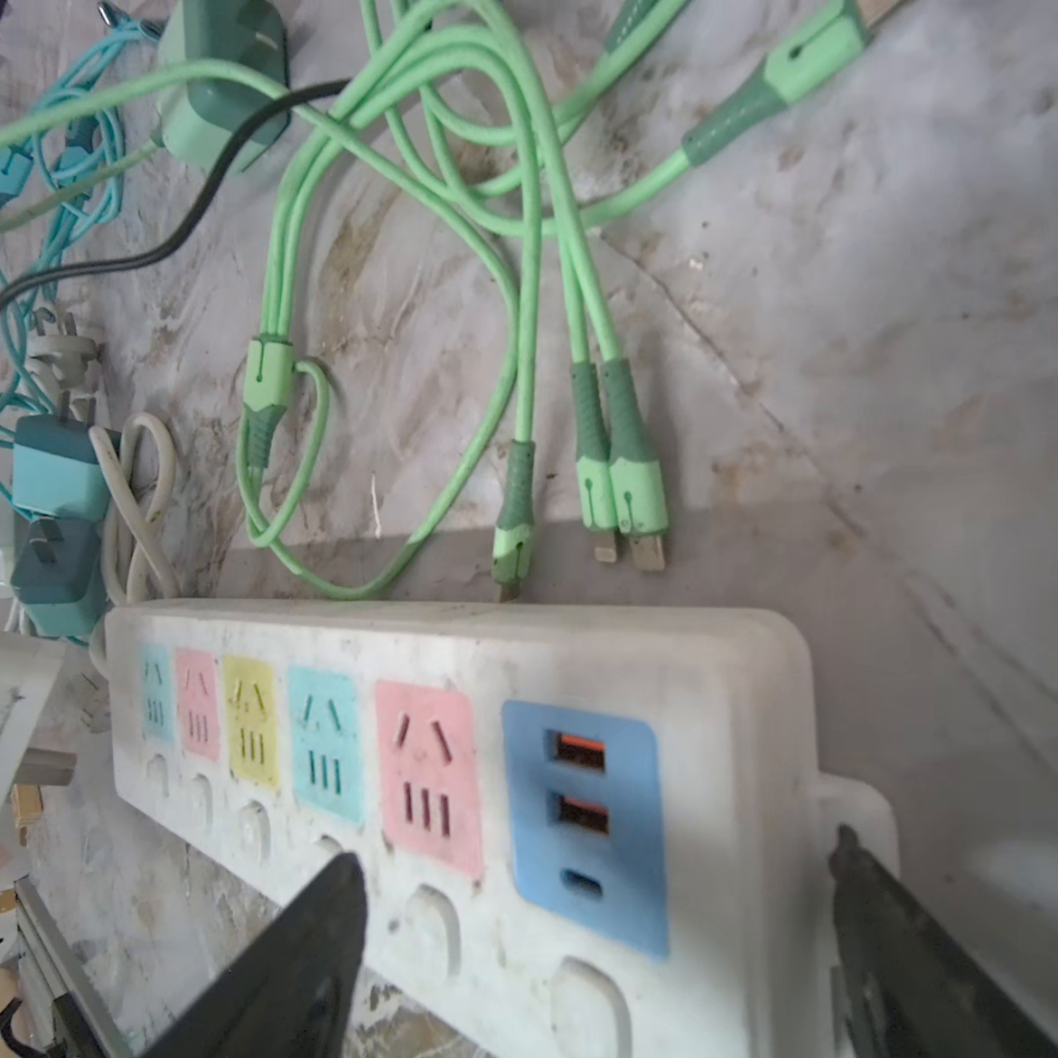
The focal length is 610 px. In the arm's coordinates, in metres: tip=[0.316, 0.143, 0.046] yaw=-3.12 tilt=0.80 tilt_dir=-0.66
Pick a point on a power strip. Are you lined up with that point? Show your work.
Power strip: at (581, 803)
Where the gripper would land if lowered straight down: (604, 885)
Error right in the image ≈ -0.004 m
Error up in the image ≈ 0.012 m
Image right, in the arm's axes = (cos(yaw), sin(yaw)) = (cos(-3.12), sin(-3.12)) = (-1.000, -0.022)
Image up, in the arm's axes = (-sin(yaw), cos(yaw)) = (0.022, -1.000)
Move = error right × image right + error up × image up = -0.004 × (-1.000, -0.022) + 0.012 × (0.022, -1.000) = (0.004, -0.012) m
New position = tip + move = (0.316, 0.143) + (0.004, -0.012) = (0.320, 0.131) m
Length of the move = √(0.004² + (-0.012)²) = 0.013 m
Lined up (within 0.02 m)? 0.013 < 0.02, so yes
